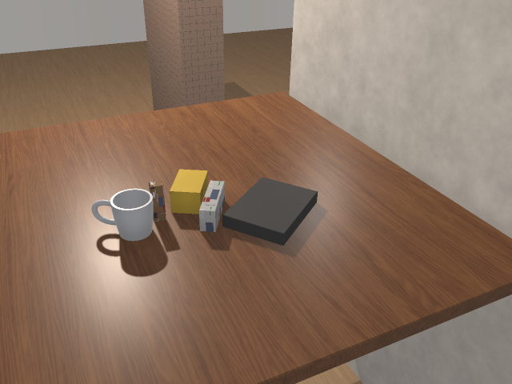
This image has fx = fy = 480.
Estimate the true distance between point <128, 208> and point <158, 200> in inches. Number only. 2
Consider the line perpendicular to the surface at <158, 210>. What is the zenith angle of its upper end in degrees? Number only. 90
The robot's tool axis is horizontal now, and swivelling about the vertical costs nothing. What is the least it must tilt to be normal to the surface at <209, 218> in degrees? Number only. 0
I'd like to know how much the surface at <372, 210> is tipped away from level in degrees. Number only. 0
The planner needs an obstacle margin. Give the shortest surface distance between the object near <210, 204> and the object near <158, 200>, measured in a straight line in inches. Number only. 3
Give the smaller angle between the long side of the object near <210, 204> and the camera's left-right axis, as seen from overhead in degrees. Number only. 84
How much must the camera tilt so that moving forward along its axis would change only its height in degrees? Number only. 59
